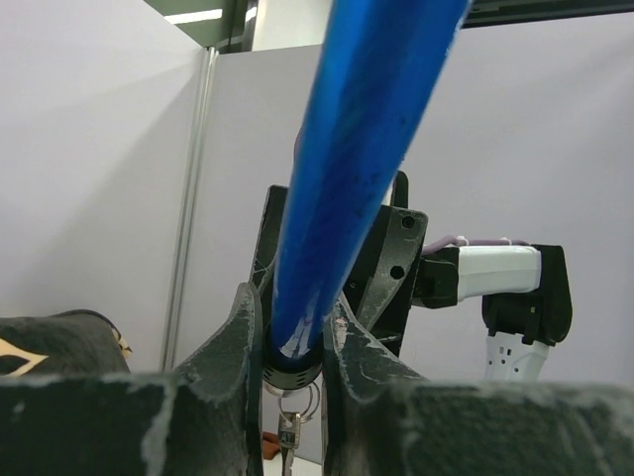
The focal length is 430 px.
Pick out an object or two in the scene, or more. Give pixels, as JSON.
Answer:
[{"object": "blue cable", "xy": [362, 149]}]

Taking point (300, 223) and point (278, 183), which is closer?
point (300, 223)

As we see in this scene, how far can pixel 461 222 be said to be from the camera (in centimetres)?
86.3

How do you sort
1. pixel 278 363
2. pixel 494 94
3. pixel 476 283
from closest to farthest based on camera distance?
pixel 278 363 → pixel 476 283 → pixel 494 94

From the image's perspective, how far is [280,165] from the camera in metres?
1.043

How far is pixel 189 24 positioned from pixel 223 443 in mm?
1671

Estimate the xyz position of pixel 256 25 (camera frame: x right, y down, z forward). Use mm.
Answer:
(-220, -764, 1529)

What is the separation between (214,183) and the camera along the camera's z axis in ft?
3.627

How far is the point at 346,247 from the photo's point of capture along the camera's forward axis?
8.1 centimetres

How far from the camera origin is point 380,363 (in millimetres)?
83

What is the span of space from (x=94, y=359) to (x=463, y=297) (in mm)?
566

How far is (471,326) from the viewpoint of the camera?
0.857 metres

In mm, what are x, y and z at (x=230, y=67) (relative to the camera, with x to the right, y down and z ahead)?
(-229, -448, 1121)

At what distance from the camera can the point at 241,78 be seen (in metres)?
1.106

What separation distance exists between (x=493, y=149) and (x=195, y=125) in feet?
2.396

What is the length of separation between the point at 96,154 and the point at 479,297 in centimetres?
83.0

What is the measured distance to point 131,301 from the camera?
976mm

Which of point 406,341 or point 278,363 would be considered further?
point 406,341
